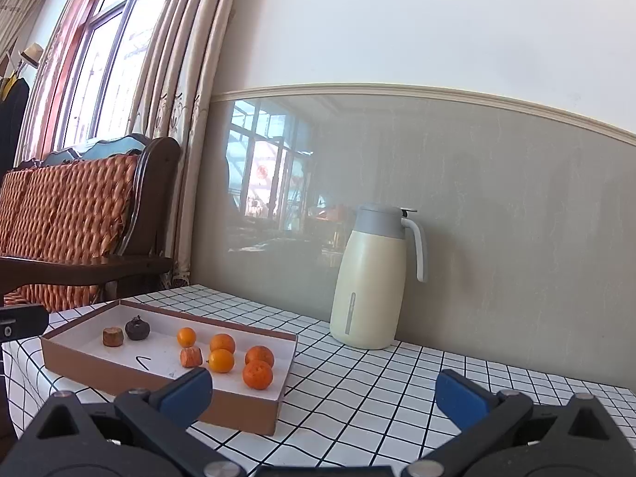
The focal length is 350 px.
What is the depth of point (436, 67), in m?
0.670
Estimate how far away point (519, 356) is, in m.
0.667
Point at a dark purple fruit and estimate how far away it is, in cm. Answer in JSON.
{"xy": [136, 329], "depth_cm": 50.6}
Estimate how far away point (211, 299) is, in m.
0.824
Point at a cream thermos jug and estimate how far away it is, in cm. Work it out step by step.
Position in the image: (370, 283)
Edge pixels: (365, 348), (398, 208)
Span in the image = sqrt((398 - 365)^2 + (348 - 208)^2) = 144 px
Real span ≈ 27.2 cm
Depth = focal length * real span / span in the image = 350 * 27.2 / 144 = 66.1 cm
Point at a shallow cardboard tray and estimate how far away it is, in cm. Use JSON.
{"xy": [74, 352], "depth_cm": 34.0}
